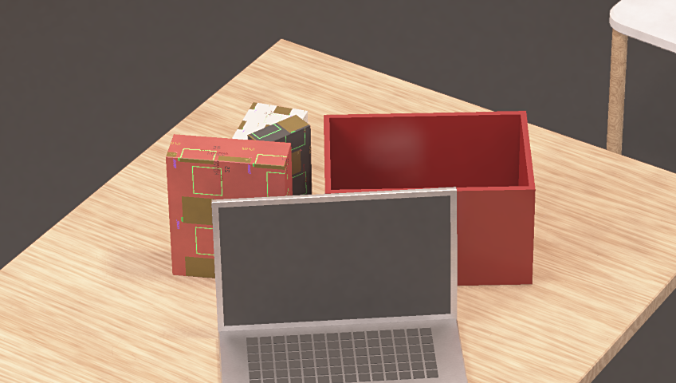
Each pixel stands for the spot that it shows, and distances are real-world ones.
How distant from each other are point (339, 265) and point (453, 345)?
0.20m

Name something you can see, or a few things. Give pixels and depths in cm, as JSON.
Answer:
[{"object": "laptop", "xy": [338, 288], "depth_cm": 407.0}]

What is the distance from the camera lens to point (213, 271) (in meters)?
4.20

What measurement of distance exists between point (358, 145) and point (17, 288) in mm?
546

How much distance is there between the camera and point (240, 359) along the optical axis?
4.04 m

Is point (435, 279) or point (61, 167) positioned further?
point (61, 167)

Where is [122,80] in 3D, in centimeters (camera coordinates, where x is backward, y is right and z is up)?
(-585.1, -43.9, 22.7)

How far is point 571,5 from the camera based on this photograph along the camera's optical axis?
6.06 m

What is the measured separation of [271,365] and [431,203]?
12.59 inches

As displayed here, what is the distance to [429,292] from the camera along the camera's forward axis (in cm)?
408.3

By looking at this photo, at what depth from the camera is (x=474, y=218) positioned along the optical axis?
4117 millimetres

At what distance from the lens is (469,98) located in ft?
18.96

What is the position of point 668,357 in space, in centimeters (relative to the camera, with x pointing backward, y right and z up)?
(-509.9, 58.7, -29.5)

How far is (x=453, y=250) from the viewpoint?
159.63 inches

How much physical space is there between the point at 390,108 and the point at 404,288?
55.9 centimetres

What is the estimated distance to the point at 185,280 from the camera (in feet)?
13.80

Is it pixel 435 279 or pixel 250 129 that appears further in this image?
pixel 250 129
